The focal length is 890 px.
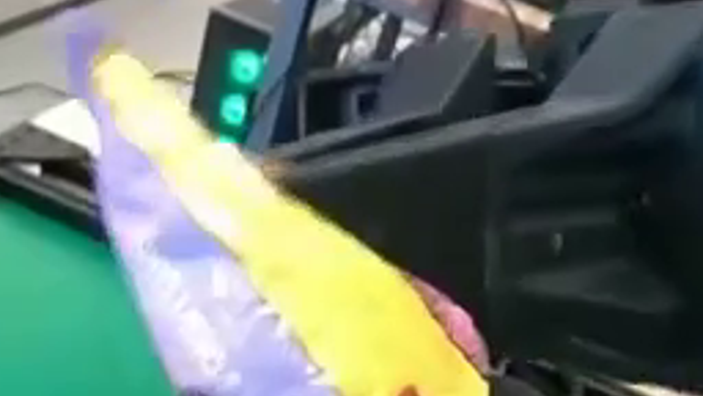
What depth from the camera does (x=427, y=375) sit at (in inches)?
3.45

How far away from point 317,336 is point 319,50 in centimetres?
175.5

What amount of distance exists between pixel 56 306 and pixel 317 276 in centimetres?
51.3

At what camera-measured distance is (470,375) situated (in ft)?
0.30

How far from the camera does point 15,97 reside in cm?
262.6

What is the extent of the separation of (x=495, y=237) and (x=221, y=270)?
1.75 inches

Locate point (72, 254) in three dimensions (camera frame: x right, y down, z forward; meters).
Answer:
(-0.193, 0.039, 0.615)

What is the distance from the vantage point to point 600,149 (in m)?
0.13

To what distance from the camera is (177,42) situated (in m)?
3.31

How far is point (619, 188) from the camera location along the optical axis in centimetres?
13.2

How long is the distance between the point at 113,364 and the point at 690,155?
462 mm

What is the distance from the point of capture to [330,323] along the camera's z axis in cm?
8.8

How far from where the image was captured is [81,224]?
64.1 cm

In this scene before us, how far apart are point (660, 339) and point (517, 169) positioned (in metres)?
0.03

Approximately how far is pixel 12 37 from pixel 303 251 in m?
3.14

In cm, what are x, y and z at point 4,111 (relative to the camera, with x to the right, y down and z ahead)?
(-99.1, -24.4, 255.5)

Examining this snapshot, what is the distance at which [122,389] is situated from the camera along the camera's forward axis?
20.44 inches

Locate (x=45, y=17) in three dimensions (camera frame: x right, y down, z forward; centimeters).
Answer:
(-108.2, -63.1, 318.3)
